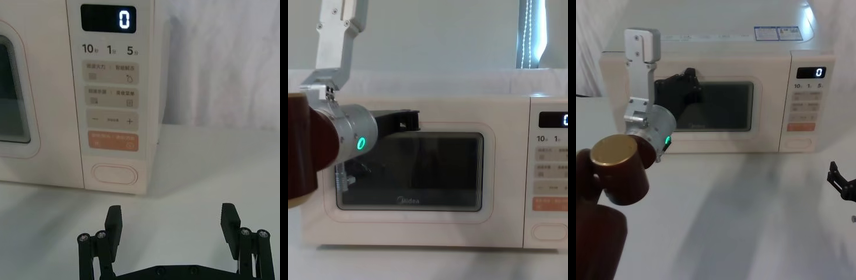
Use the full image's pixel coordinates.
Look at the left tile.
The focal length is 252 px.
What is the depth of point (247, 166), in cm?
41.3
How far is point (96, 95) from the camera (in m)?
0.27
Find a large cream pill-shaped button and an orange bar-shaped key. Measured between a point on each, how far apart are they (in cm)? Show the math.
Large cream pill-shaped button: at (113, 174), depth ≈ 30.7 cm
Orange bar-shaped key: at (113, 142), depth ≈ 28.8 cm
Offset across the image ≈ 4.0 cm
Depth offset = 30.7 − 28.8 = 1.9 cm
Straight-line distance = √(offset across the image² + depth offset²) = √(4.0² + 1.9²) = 4.4 cm
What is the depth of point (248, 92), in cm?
59.3
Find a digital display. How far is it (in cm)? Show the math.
Pixel: (107, 18)
Edges: (81, 17), (136, 19)
Apparent size = √((136 − 81)² + (19 − 17)²) = 55 px
True size ≈ 5.2 cm
Distance = focal length × true size / apparent size = 252 × 5.2 / 55 = 23.8 cm
